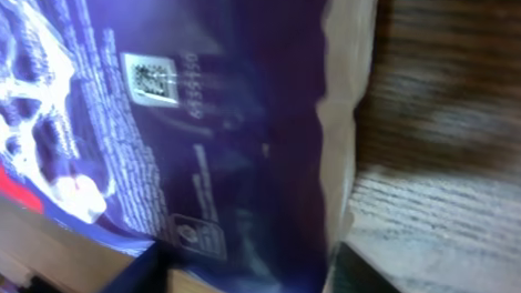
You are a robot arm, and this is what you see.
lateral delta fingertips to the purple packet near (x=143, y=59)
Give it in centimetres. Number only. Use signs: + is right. -1.9
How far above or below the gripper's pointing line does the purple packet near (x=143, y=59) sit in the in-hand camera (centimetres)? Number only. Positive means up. 5.5
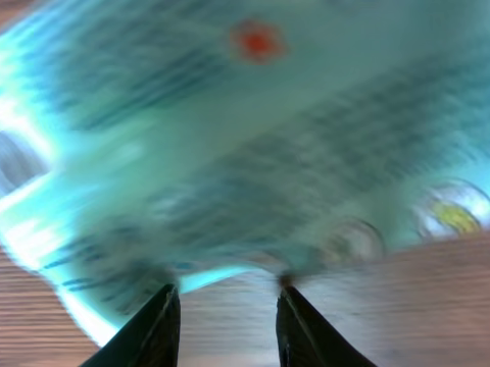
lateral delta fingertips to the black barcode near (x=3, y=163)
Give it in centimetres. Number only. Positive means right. -5.9
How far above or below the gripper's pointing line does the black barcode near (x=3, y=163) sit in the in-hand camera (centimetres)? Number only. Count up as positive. 4.0
